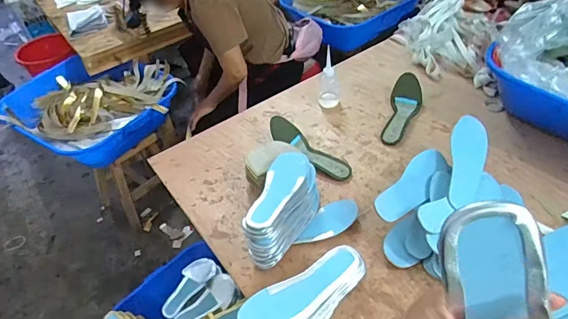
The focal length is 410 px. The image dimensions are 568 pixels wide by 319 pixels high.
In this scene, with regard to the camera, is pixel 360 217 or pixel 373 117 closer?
pixel 360 217

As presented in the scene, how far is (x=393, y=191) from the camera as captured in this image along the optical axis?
87.2 cm

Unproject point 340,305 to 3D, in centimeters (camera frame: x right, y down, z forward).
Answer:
(11.0, 28.3, 79.9)

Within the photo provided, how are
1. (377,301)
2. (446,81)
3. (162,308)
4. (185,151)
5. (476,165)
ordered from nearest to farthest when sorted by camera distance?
(377,301)
(476,165)
(185,151)
(446,81)
(162,308)

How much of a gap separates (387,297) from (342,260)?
0.13 m

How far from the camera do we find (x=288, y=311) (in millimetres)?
730

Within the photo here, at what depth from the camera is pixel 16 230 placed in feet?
6.40

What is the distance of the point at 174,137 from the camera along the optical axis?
6.825ft

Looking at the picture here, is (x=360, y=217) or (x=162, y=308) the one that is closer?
(x=360, y=217)

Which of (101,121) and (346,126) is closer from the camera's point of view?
(346,126)

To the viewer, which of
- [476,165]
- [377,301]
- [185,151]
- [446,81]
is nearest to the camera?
[377,301]

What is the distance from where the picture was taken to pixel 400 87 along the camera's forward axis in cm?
125.7

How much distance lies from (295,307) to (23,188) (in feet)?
6.46

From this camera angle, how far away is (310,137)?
1.15m

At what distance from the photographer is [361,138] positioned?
1137 millimetres

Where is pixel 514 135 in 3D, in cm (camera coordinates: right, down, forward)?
(60.9, -6.4, 109.3)

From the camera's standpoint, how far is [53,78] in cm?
173.0

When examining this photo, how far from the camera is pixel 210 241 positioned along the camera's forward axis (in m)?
0.94

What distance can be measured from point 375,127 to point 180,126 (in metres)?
1.30

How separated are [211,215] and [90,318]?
955mm

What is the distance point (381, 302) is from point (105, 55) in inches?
57.02

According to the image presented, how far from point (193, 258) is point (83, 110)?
2.293ft

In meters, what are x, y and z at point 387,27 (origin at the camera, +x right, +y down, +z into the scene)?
(0.450, -0.576, 1.797)
